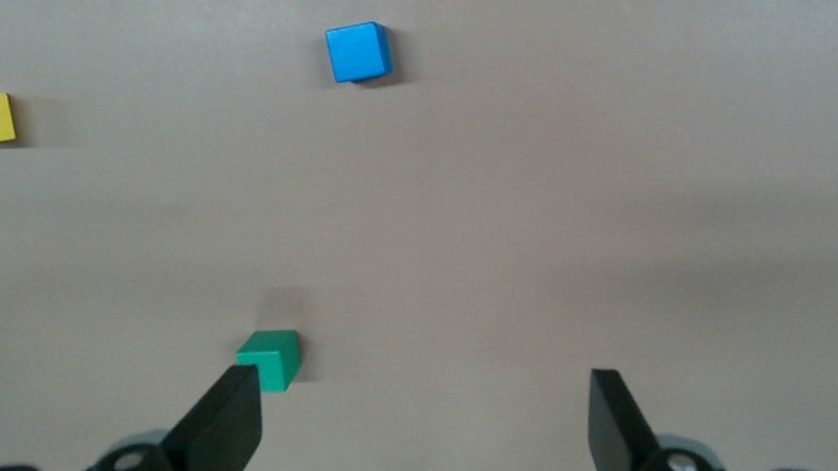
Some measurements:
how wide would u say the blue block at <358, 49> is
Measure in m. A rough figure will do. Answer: about 0.05 metres
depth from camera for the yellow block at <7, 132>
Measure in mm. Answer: about 590 millimetres
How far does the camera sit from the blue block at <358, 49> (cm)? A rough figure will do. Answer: about 53 centimetres
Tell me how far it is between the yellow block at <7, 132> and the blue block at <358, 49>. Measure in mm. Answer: about 398 millimetres
